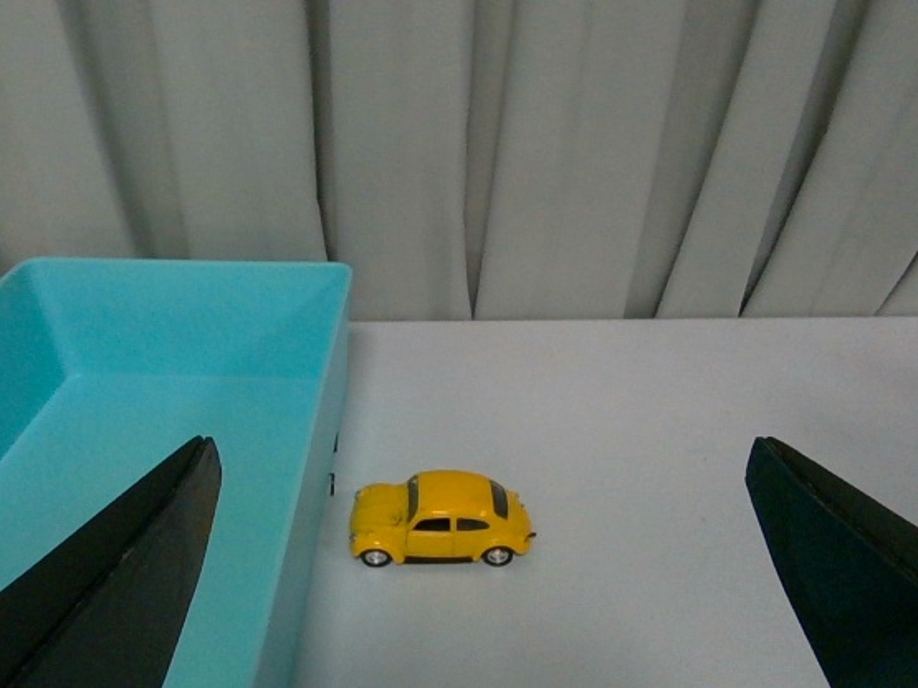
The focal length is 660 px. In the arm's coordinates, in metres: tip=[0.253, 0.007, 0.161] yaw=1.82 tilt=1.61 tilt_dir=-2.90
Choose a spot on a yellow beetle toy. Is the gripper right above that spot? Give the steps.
Yellow beetle toy: at (442, 516)
Where the gripper would land: below the picture
Error right in the picture ≈ 0.013 m
Error up in the picture ≈ 0.179 m
Picture right, in the arm's axes = (cos(yaw), sin(yaw)) = (cos(1.82), sin(1.82)) = (-0.247, 0.969)
Picture up, in the arm's axes = (-sin(yaw), cos(yaw)) = (-0.969, -0.247)
Move = error right × picture right + error up × picture up = 0.013 × (-0.247, 0.969) + 0.179 × (-0.969, -0.247) = (-0.177, -0.032) m
Target = tip + move = (0.253, 0.007) + (-0.177, -0.032) = (0.076, -0.025) m
Distance to move = √((-0.177)² + (-0.032)²) = 0.180 m
Lined up (within 0.02 m)? 0.180 ≥ 0.02, so no
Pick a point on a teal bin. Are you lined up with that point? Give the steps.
Teal bin: at (166, 268)
Where the gripper would land: below the picture
Error right in the picture ≈ -0.175 m
Error up in the picture ≈ 0.335 m
Picture right, in the arm's axes = (cos(yaw), sin(yaw)) = (cos(1.82), sin(1.82)) = (-0.247, 0.969)
Picture up, in the arm's axes = (-sin(yaw), cos(yaw)) = (-0.969, -0.247)
Move = error right × picture right + error up × picture up = -0.175 × (-0.247, 0.969) + 0.335 × (-0.969, -0.247) = (-0.281, -0.252) m
Target = tip + move = (0.253, 0.007) + (-0.281, -0.252) = (-0.028, -0.245) m
Distance to move = √((-0.281)² + (-0.252)²) = 0.377 m
Lined up (within 0.02 m)? 0.377 ≥ 0.02, so no
